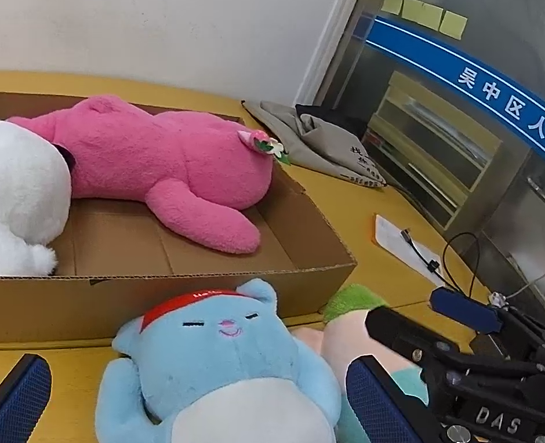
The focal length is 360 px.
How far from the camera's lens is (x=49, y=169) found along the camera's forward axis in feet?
0.823

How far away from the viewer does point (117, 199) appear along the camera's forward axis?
0.414 metres

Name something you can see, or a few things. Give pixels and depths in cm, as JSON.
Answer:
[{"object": "light blue plush", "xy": [233, 409], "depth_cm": 18.0}]

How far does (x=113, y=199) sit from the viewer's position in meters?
0.410

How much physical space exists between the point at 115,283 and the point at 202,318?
6.5 cm

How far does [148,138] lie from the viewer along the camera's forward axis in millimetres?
376

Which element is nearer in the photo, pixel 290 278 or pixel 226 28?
pixel 290 278

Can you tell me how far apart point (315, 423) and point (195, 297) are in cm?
12.0

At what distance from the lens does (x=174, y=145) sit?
0.398m

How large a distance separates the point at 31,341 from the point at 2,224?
0.319 ft

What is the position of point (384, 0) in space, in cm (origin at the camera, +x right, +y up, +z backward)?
(41.7, 74.6, -100.3)

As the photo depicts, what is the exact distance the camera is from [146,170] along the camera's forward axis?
0.374 meters

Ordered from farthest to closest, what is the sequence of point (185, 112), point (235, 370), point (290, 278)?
point (185, 112)
point (290, 278)
point (235, 370)

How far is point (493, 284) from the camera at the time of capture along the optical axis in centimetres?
76.8

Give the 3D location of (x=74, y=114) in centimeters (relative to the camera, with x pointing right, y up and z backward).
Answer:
(-22.2, 13.0, -35.3)

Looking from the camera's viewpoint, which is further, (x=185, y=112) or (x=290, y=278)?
(x=185, y=112)

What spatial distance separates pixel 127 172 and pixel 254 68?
0.796 m

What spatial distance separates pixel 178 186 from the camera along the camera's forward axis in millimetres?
395
